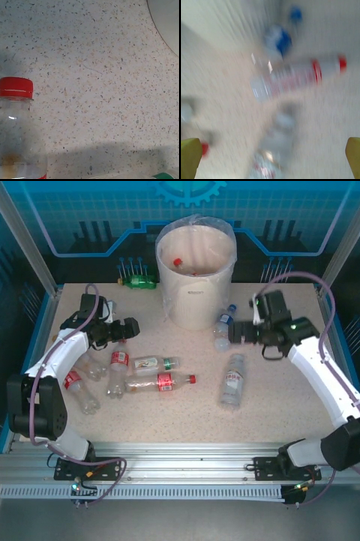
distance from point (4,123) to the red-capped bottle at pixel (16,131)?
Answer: 0.5 inches
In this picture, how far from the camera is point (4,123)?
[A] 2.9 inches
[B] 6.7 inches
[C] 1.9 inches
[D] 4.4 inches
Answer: B
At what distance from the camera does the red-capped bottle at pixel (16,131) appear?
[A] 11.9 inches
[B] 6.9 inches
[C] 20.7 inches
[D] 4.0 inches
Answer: B
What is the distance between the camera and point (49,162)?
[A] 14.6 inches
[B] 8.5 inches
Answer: B
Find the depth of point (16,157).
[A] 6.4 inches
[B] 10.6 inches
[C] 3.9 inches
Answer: A
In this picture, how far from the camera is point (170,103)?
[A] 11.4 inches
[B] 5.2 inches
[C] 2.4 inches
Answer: A
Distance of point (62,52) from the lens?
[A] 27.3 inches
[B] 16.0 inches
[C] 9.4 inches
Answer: C
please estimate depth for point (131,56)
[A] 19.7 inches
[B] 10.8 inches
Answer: B
